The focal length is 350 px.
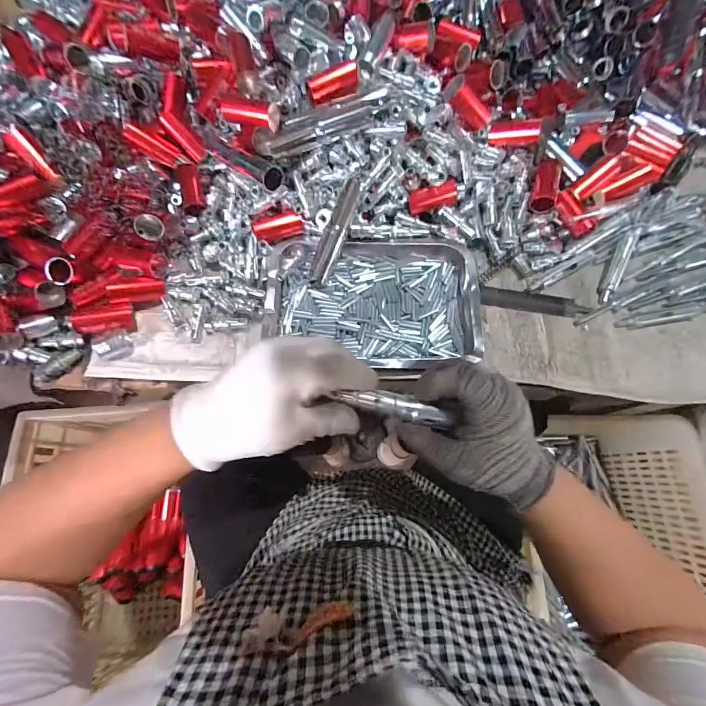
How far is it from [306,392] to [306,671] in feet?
0.495

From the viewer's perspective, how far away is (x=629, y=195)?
0.486m

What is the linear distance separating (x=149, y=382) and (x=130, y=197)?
22.9 centimetres

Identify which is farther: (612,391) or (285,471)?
(285,471)

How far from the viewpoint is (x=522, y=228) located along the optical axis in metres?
0.482

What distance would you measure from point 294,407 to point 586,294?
0.436 m

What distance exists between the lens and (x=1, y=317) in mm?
400

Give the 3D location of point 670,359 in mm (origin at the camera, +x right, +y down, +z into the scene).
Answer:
(392, 8, 431)

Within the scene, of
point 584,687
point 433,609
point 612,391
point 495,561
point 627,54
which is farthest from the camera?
point 627,54

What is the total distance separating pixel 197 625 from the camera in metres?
0.234

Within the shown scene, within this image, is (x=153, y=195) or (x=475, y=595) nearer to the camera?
(x=475, y=595)

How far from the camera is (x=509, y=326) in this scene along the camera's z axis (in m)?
0.447

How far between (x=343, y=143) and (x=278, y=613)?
18.68 inches

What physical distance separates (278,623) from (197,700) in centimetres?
5.7

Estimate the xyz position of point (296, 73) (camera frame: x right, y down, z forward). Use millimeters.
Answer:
(-71, -354, 450)

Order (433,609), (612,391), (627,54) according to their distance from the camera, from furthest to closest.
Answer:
(627,54) → (612,391) → (433,609)

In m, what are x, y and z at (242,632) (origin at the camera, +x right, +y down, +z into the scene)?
(-0.069, 0.175, 0.220)

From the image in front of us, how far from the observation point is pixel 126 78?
48.6 cm

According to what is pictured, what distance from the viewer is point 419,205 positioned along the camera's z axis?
467 millimetres

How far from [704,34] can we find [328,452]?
1000 mm

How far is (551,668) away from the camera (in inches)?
7.95

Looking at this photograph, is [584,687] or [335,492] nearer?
[584,687]

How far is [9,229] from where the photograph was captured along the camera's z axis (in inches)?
16.26
